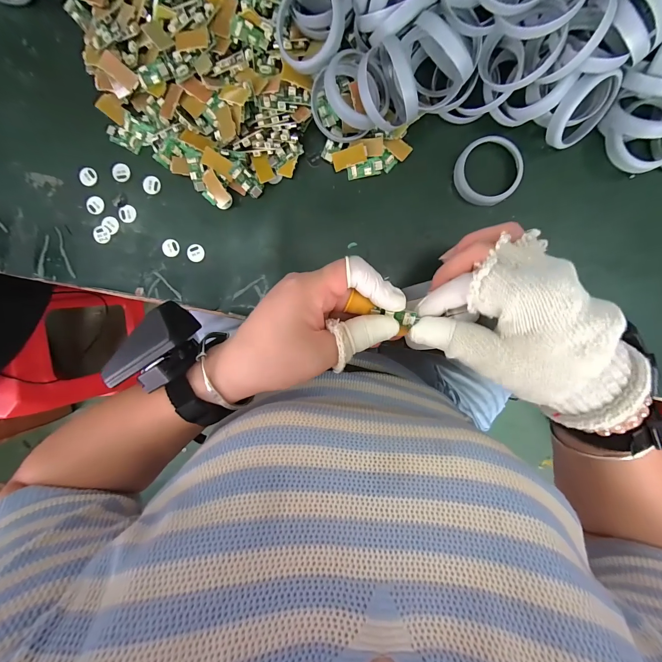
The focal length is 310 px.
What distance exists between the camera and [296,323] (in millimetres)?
196

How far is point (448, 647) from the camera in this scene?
142mm

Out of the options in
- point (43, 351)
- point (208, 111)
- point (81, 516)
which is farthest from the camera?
point (43, 351)

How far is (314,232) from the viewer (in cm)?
30.2

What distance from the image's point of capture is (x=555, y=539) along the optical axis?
0.173 meters

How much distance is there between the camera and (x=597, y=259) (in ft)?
1.043

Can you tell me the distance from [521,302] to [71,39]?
479 mm

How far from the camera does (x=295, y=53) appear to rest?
0.280 m

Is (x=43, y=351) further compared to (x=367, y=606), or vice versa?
(x=43, y=351)

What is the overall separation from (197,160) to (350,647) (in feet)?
1.188

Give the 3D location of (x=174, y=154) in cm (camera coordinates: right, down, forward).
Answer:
(-15.0, -16.9, 29.7)

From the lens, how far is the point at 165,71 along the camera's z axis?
282 millimetres

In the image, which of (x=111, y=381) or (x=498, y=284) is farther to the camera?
(x=111, y=381)

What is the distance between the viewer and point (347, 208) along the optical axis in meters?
0.300

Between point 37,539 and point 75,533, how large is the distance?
0.019m

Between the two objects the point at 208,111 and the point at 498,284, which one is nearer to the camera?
the point at 498,284

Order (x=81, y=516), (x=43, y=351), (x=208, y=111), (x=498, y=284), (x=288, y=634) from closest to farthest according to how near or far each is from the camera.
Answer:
(x=288, y=634)
(x=498, y=284)
(x=81, y=516)
(x=208, y=111)
(x=43, y=351)

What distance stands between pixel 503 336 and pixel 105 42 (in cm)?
41.6

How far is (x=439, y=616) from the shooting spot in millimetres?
150

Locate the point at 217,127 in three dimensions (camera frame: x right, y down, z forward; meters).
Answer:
(-0.106, -0.190, 0.289)

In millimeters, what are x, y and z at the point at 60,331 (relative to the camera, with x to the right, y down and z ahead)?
(-874, 1, 1005)

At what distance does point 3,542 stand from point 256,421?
169mm

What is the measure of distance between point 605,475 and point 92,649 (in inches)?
13.01
